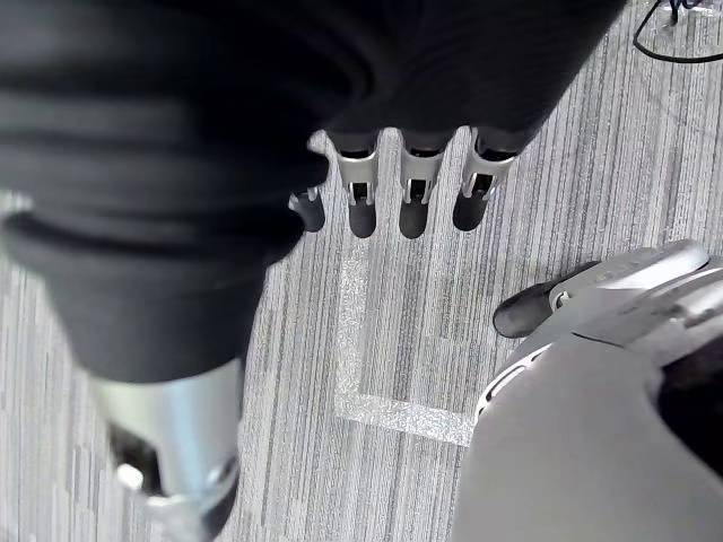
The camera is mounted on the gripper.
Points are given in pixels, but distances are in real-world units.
point (372, 390) ↔ point (664, 369) distance - 52 cm
depth order point (664, 369) vs point (342, 412) - farther - point (342, 412)
Euclidean distance point (656, 153) to point (327, 333) - 59 cm
